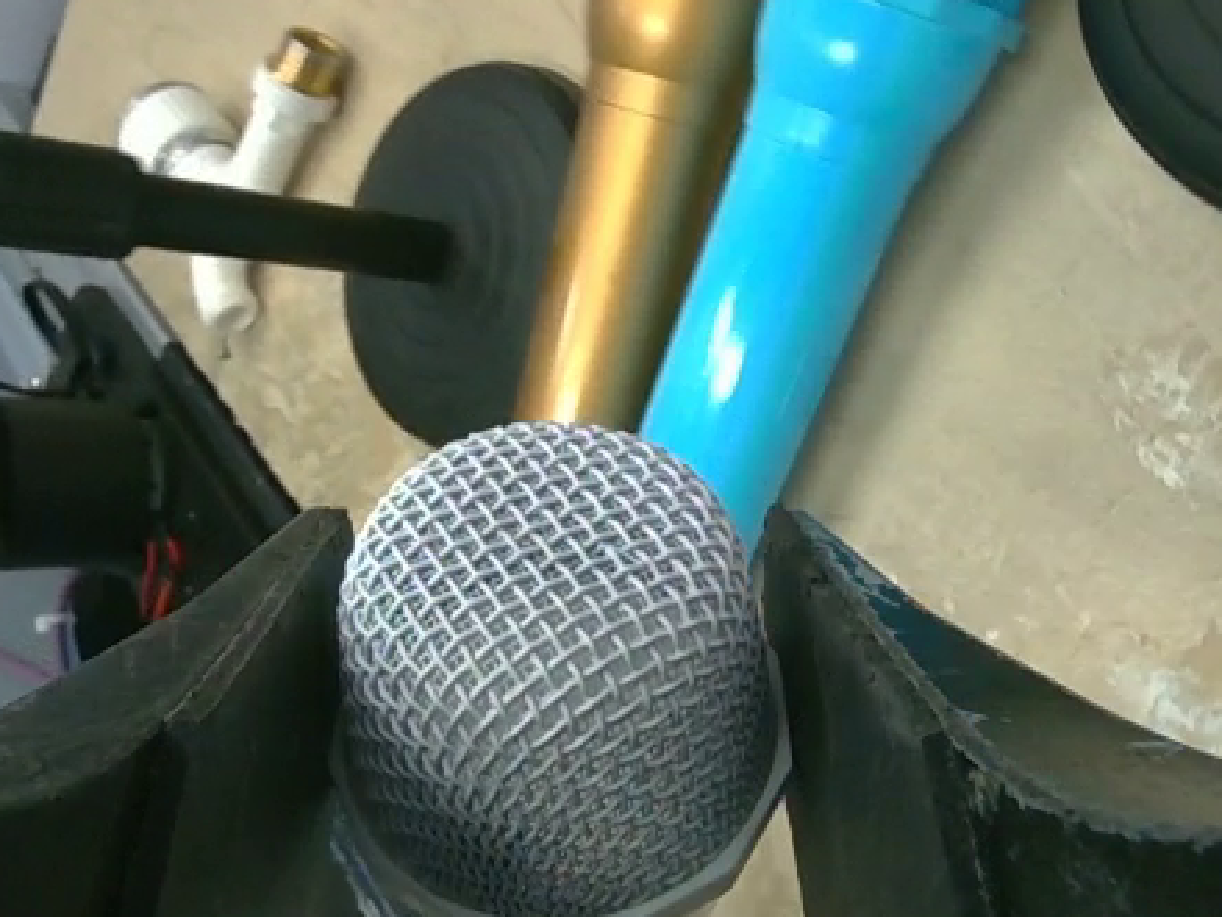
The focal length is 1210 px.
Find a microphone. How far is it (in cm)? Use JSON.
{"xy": [565, 737], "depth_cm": 10.6}
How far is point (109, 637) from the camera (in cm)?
48.3
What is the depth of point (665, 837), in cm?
10.9
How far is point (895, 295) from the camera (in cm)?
25.3
